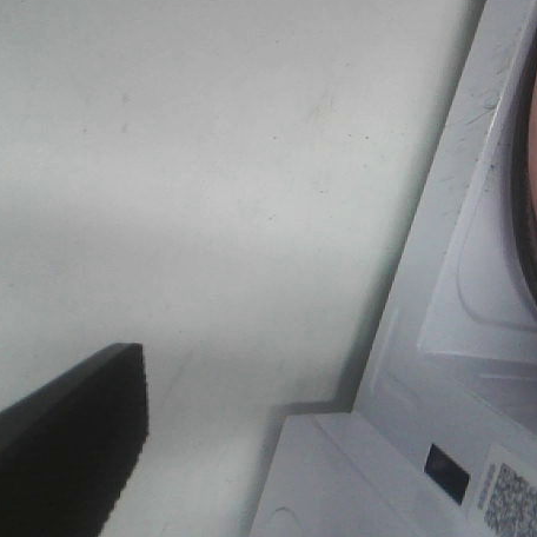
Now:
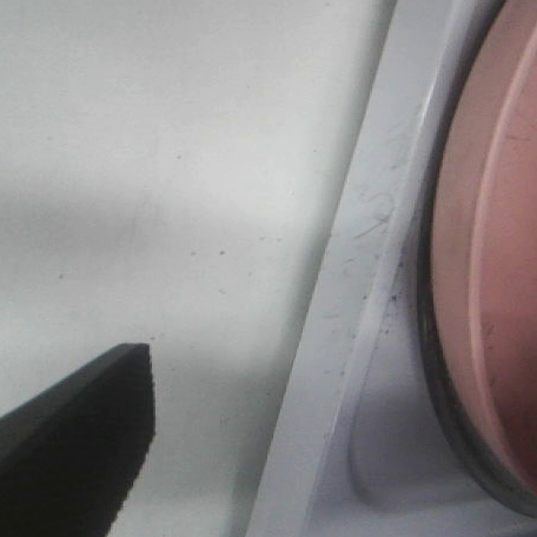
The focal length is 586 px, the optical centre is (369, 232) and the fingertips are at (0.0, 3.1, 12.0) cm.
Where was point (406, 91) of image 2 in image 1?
[509, 19]
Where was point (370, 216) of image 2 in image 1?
[480, 107]
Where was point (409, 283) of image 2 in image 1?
[504, 157]
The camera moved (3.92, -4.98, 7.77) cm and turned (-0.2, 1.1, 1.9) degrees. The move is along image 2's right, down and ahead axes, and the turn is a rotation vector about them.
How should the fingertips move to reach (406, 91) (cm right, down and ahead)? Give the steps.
In image 1: (509, 19)
Lens distortion: small
Corrected for the turn = (509, 19) rotated by (0.2, -1.1, -1.9) degrees = (490, 13)
Parallax in x = 490 - 406 = 84 px
Pixels from centre = 490 - 369 = 121 px
Depth = (focal length * move right - pixels from centre * move ahead) / parallax = (586 * 3.92 - 121 * 7.77) / 84 = (2297.12 - 940.17) / 84 = 1356.95 / 84 = 16.2 cm
Right of the camera = (x - centre x) * depth / focal length = (406 - 369) * 16.2 / 586 = 1.0 cm
Down from the camera = (y - centre y) * depth / focal length = (91 - 232) * 16.2 / 586 = -3.9 cm
From the fingertips = (right, down, depth) - fingertips = (1.0, -3.9, 16.2) - (0.0, 3.1, 12.0) = (1.0, -7.0, 4.2) cm
Is that point where the fingertips would close? no
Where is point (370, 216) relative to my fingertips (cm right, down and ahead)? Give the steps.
In image 1: (480, 107)
Lens distortion: small
Corrected for the turn = (480, 107) rotated by (0.2, -1.1, -1.9) degrees = (464, 102)
Parallax in y = 102 - 216 = -114 px
Pixels from centre = 102 - 232 = -130 px
Depth = (focal length * move down - pixels from centre * move ahead) / parallax = (586 * (-4.98) - (-130) * 7.77) / (-114) = (-2918.28 - (-1010.1)) / (-114) = -1908.18 / (-114) = 16.7 cm
Right of the camera = (x - centre x) * depth / focal length = (370 - 369) * 16.7 / 586 = 0.0 cm
Down from the camera = (y - centre y) * depth / focal length = (216 - 232) * 16.7 / 586 = -0.5 cm
From the fingertips = (right, down, depth) - fingertips = (0.0, -0.5, 16.7) - (0.0, 3.1, 12.0) = (0.0, -3.6, 4.7) cm
Is that point where the fingertips would close? no
